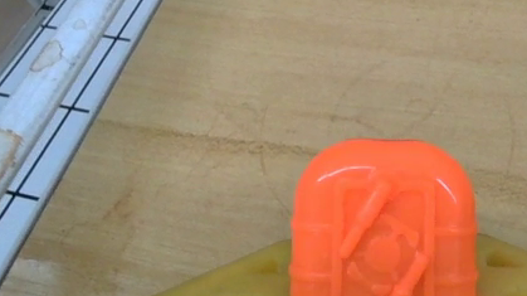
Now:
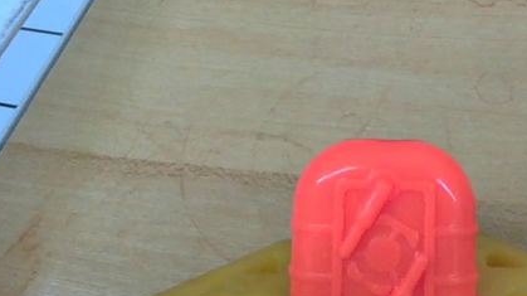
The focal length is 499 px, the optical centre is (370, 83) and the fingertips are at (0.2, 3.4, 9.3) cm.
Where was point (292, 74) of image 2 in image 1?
[360, 62]
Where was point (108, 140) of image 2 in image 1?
[190, 119]
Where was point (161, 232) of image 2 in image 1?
[245, 204]
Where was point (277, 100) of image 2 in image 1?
[347, 85]
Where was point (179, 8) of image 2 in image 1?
out of view
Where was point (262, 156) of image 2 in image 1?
[336, 136]
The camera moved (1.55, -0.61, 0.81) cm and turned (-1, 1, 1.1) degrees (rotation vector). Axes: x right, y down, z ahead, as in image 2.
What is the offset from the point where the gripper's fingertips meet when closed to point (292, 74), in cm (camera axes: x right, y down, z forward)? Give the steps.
Same point in image 1: (360, 62)
Lens distortion: small
Corrected for the turn = (360, 62) rotated by (1, -1, -1.1) degrees = (351, 54)
Disparity in x = 351 - 292 = 59 px
Pixels from centre = 351 - 370 = -19 px
Depth = (focal length · move right - pixels from centre · move ahead) / disparity = (499 · 1.55 - (-19) · 0.81) / 59 = (773.45 - (-15.39)) / 59 = 788.84 / 59 = 13.4 cm
Right of the camera = (x - centre x) · depth / focal length = (292 - 370) · 13.4 / 499 = -2.1 cm
Down from the camera = (y - centre y) · depth / focal length = (74 - 83) · 13.4 / 499 = -0.2 cm
Offset = (right, down, depth) - fingertips = (-2.1, -0.2, 13.4) - (0.2, 3.4, 9.3) = (-2.3, -3.6, 4.1) cm
Would closing now pinch that exact spot? no
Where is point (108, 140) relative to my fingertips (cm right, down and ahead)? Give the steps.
Same point in image 1: (190, 119)
Lens distortion: small
Corrected for the turn = (190, 119) rotated by (1, -1, -1.1) degrees = (181, 114)
Disparity in x = 181 - 108 = 73 px
Pixels from centre = 181 - 370 = -189 px
Depth = (focal length · move right - pixels from centre · move ahead) / disparity = (499 · 1.55 - (-189) · 0.81) / 73 = (773.45 - (-153.09)) / 73 = 926.54 / 73 = 12.7 cm
Right of the camera = (x - centre x) · depth / focal length = (108 - 370) · 12.7 / 499 = -6.7 cm
Down from the camera = (y - centre y) · depth / focal length = (140 - 83) · 12.7 / 499 = 1.5 cm
Offset = (right, down, depth) - fingertips = (-6.7, 1.5, 12.7) - (0.2, 3.4, 9.3) = (-6.9, -1.9, 3.4) cm
Would closing now pinch that exact spot? no
